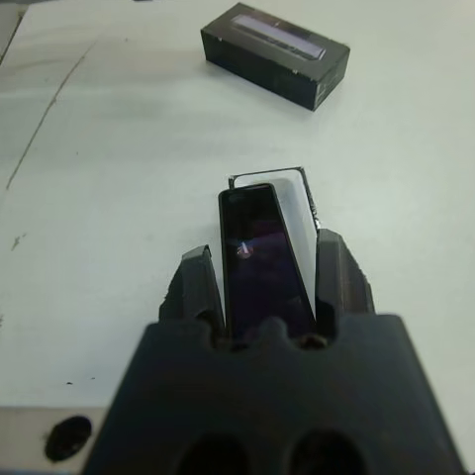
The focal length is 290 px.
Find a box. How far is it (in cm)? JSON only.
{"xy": [292, 61], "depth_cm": 22.3}
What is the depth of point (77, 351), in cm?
16.0
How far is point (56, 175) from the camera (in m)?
0.21
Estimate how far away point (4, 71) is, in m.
0.25
